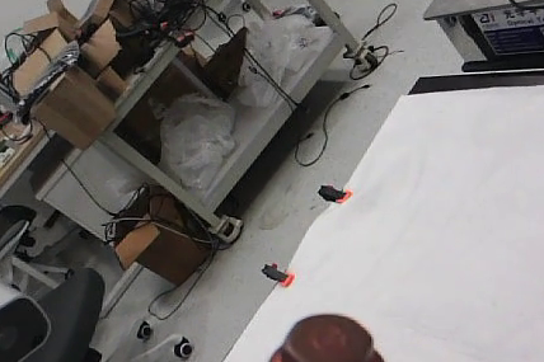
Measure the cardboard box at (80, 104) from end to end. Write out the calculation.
True size: about 21.9 cm
Opposite edges: (55, 130), (97, 88)
Size in the image = sqrt((97 - 55)^2 + (130 - 88)^2) = 59 px
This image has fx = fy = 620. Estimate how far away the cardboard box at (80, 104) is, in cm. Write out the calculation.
Distance = focal length * true size / size in the image = 620 * 21.9 / 59 = 230.1 cm
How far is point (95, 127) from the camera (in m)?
2.256
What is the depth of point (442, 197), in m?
0.665
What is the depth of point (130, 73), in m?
2.564
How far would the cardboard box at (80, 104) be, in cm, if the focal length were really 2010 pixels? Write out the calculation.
Distance = focal length * true size / size in the image = 2010 * 21.9 / 59 = 746.1 cm
